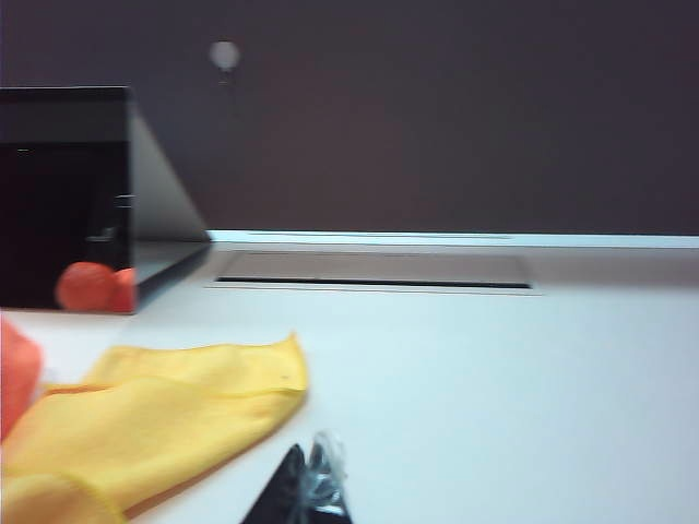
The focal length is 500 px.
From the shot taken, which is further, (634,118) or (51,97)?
(634,118)

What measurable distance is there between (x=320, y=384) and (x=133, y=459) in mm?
147

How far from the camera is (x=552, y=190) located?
2.152ft

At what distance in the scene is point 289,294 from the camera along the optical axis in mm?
565

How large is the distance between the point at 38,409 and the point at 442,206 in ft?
1.656

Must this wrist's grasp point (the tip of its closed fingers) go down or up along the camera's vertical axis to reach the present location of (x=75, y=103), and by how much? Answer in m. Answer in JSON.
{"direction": "up", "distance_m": 0.196}

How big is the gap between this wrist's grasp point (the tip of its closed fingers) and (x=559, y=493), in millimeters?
269

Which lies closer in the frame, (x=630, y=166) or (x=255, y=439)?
(x=255, y=439)

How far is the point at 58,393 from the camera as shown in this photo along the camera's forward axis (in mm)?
372

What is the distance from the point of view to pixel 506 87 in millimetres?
609

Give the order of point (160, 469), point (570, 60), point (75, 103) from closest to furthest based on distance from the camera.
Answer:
point (160, 469)
point (75, 103)
point (570, 60)

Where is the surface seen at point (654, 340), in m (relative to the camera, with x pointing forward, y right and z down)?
(0.465, 0.278, 0.074)

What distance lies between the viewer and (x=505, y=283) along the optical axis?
581 millimetres

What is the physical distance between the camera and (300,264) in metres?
0.642

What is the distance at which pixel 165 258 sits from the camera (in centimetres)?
58.4

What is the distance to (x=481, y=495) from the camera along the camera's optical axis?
0.304 m

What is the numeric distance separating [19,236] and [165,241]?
0.145 metres

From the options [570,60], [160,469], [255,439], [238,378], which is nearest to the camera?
[160,469]

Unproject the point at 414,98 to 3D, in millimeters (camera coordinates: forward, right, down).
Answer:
(622, 73, -202)

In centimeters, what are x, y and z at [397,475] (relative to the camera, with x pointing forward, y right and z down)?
(31.9, 2.6, 13.8)

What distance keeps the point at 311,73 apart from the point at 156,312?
34.0 cm

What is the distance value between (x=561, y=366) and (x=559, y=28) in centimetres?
39.4

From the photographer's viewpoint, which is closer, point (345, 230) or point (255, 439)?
point (255, 439)

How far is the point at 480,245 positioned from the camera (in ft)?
2.275

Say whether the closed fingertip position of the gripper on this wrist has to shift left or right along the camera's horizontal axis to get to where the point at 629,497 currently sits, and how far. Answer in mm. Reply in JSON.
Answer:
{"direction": "right", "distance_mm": 174}

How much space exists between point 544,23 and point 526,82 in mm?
65

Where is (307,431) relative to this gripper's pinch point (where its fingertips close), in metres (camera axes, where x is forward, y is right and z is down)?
(0.261, -0.026, 0.086)
